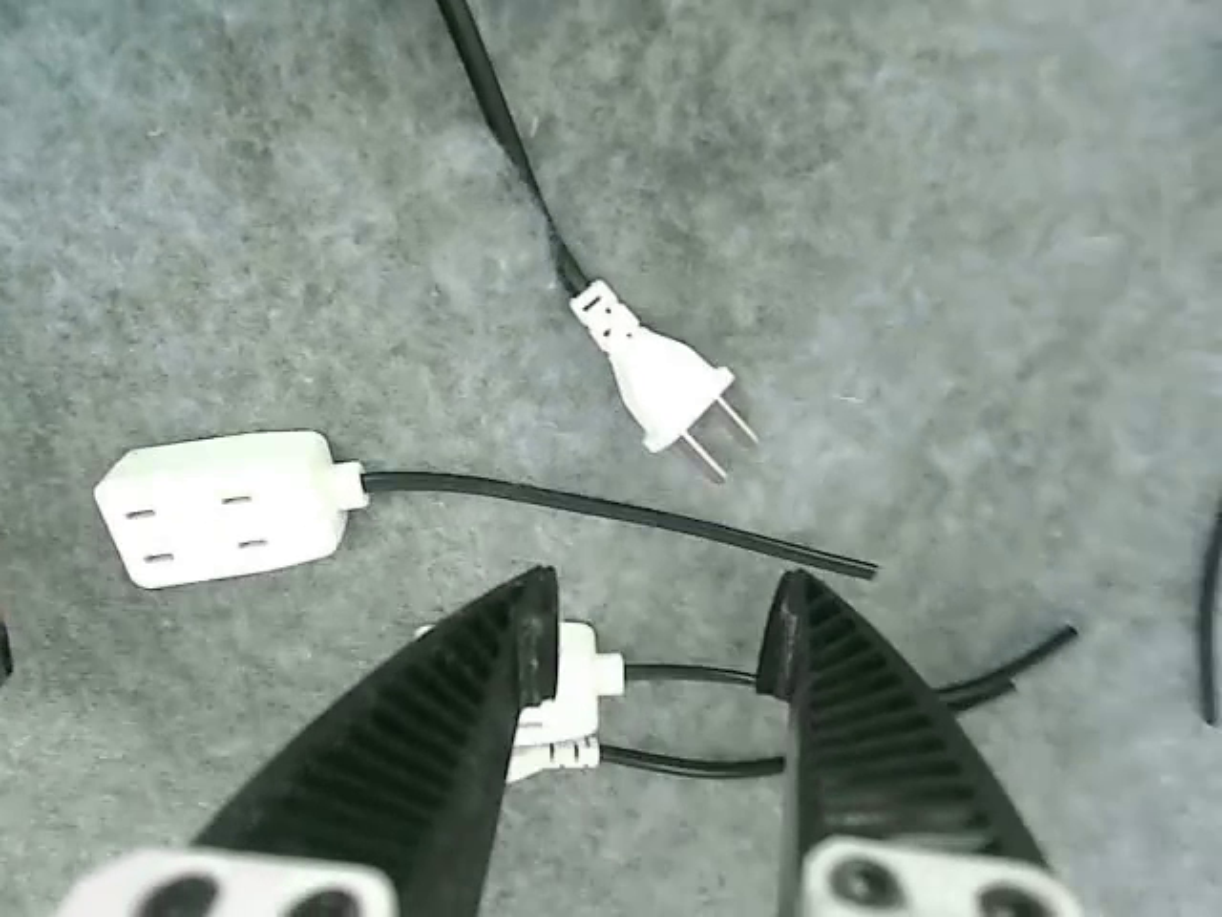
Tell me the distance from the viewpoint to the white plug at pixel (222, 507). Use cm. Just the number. 19.5
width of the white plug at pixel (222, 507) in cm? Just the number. 3.2
